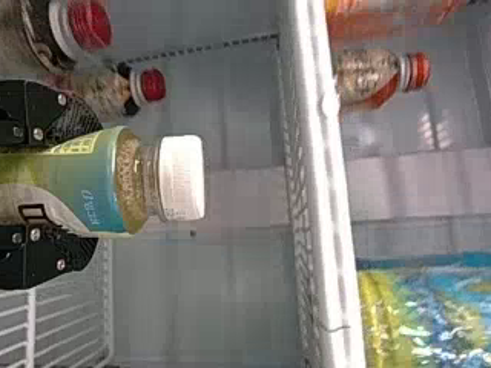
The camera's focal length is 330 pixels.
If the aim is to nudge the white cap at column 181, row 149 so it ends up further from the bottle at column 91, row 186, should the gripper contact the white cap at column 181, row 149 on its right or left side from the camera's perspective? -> Left.
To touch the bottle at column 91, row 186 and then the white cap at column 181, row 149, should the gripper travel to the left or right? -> Right.
